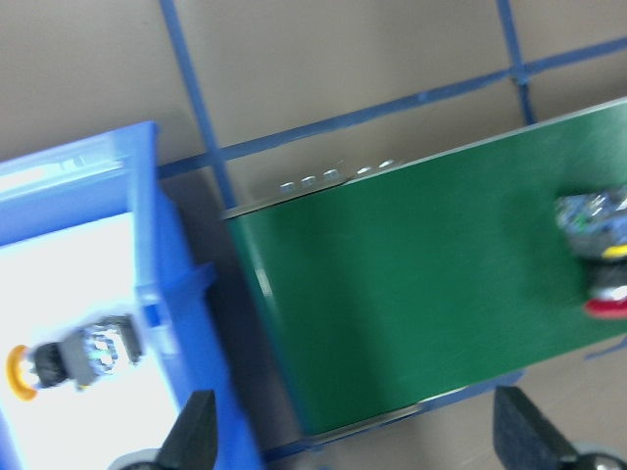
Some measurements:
is point 10,83 closer than 10 cm to the camera
Answer:
no
dist point 29,298 to point 262,379, in cm? Tell me briefly.
Answer:
Estimated: 17.7 cm.
Could you work out the distance between point 450,431 and point 398,44, in cm? Tell me briefly.
Answer:
Around 31.1 cm, point to point.
i need the depth for point 450,431
In cm, please. Tell me briefly.
Answer:
Somewhere near 37.3 cm.
